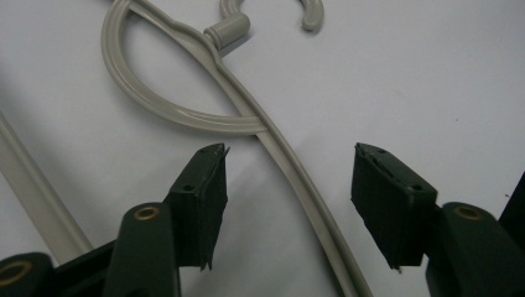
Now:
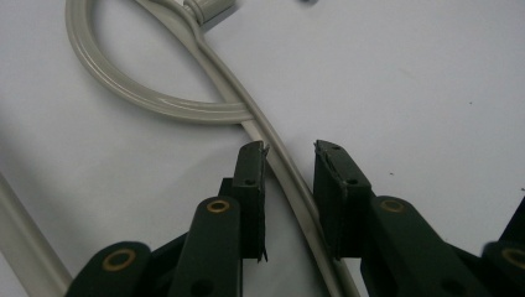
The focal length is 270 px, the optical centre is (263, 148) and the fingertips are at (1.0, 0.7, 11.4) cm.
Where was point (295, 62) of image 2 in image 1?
[301, 83]
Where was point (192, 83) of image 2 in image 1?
[209, 99]
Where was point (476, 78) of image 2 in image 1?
[461, 98]
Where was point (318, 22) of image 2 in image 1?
[321, 48]
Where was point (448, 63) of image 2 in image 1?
[437, 85]
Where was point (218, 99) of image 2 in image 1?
[234, 113]
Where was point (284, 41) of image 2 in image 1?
[291, 64]
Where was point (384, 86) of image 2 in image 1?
[380, 104]
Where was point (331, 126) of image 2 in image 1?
[335, 139]
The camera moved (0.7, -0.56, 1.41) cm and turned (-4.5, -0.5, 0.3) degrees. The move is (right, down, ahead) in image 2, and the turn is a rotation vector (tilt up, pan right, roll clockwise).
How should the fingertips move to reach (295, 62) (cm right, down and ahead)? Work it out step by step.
In image 1: (301, 83)
Lens distortion: small
Corrected for the turn = (301, 83) rotated by (4.5, 0.5, -0.3) degrees = (304, 60)
Disparity in x = 304 - 295 = 9 px, too small to triangulate
Estimated depth ~ 13.0 cm
Right of the camera = (x - centre x) * depth / focal length = (295 - 263) * 13.0 / 270 = 1.5 cm
Down from the camera = (y - centre y) * depth / focal length = (62 - 148) * 13.0 / 270 = -4.1 cm
Offset = (right, down, depth) - fingertips = (1.5, -4.1, 13.0) - (1.0, 0.7, 11.4) = (0.5, -4.8, 1.6) cm
Is that point where the fingertips would close? no
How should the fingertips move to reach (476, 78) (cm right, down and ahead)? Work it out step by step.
In image 1: (461, 98)
Lens distortion: small
Corrected for the turn = (461, 98) rotated by (4.5, 0.5, -0.3) degrees = (468, 74)
Disparity in x = 468 - 476 = -8 px, too small to triangulate
Estimated depth ~ 13.2 cm
Right of the camera ~ 10.6 cm
Down from the camera ~ -3.5 cm
Offset = (right, down, depth) - fingertips = (10.6, -3.5, 13.2) - (1.0, 0.7, 11.4) = (9.6, -4.2, 1.8) cm
Is that point where the fingertips would close? no
